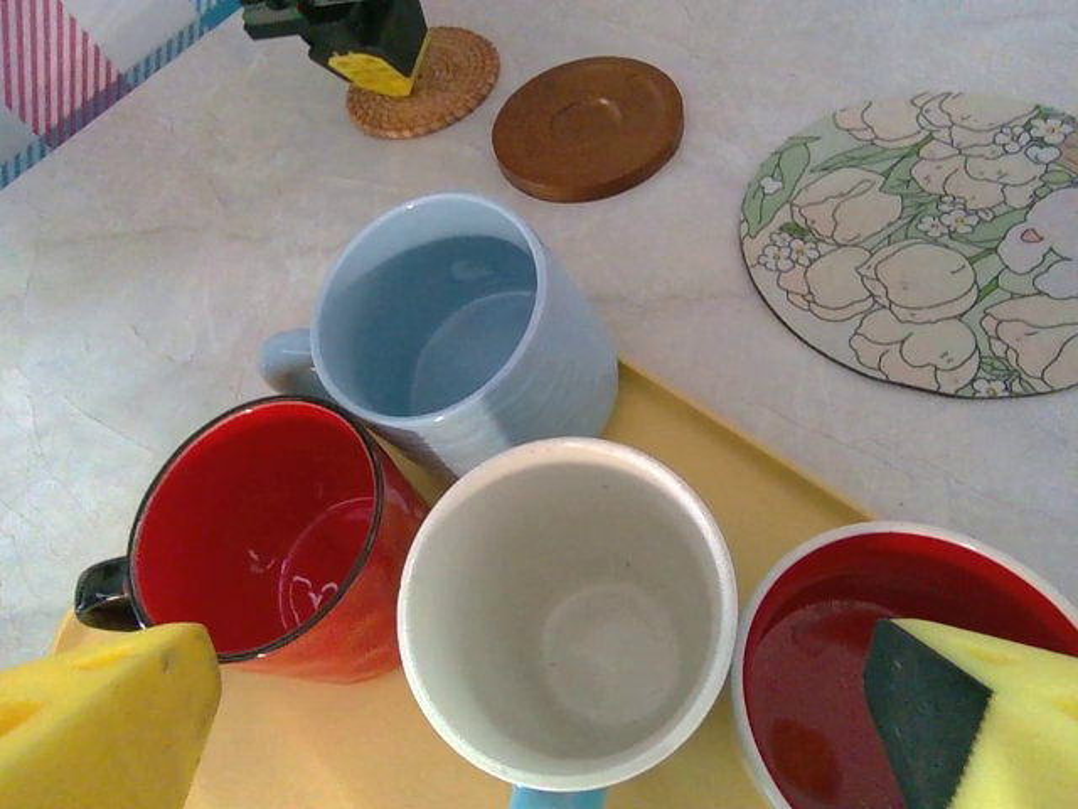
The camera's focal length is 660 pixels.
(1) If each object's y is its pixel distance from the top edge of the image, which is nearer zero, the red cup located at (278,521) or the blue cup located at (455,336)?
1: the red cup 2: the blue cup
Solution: 2
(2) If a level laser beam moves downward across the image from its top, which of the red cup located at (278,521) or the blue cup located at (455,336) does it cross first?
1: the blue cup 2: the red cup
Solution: 1
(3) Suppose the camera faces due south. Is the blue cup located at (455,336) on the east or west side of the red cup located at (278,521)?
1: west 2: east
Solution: 1
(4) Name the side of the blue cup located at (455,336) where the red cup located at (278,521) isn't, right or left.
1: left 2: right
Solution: 2
